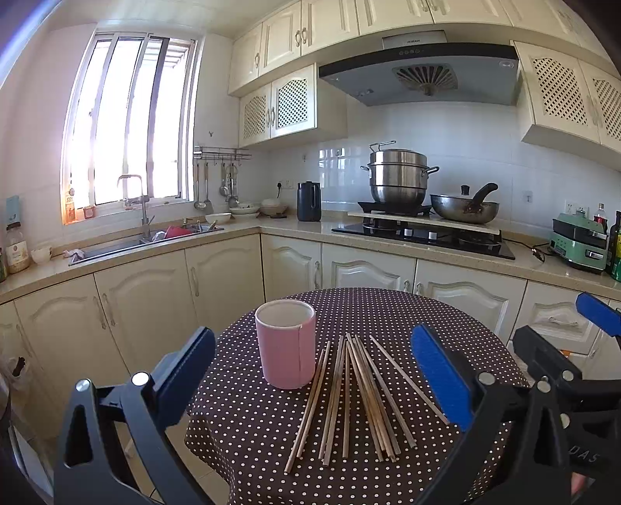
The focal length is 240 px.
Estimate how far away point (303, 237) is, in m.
1.064
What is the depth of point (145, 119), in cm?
109.9
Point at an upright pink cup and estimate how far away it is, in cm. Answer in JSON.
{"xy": [286, 343], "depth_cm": 29.2}
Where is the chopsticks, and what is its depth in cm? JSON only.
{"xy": [367, 396], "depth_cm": 28.3}
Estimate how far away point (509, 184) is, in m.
0.885
